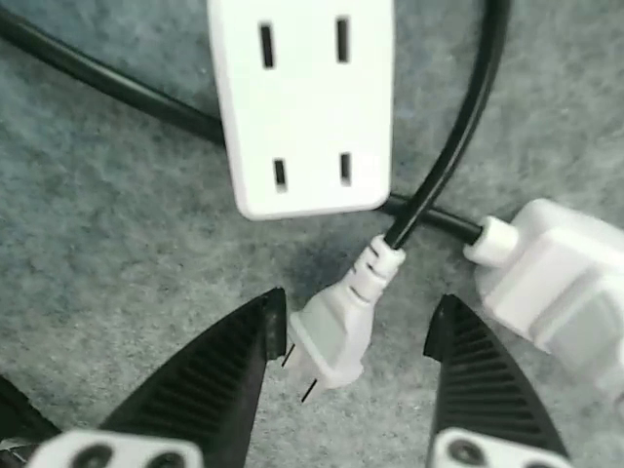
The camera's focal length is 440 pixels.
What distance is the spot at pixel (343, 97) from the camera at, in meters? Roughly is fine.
around 0.07 meters
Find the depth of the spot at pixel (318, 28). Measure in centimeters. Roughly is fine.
around 7 centimeters
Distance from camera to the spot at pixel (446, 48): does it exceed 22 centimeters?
no
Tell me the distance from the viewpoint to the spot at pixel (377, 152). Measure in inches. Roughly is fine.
around 3 inches
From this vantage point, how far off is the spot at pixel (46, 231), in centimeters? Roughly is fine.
around 12 centimeters
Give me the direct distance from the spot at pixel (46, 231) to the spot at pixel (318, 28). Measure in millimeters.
around 95 millimeters
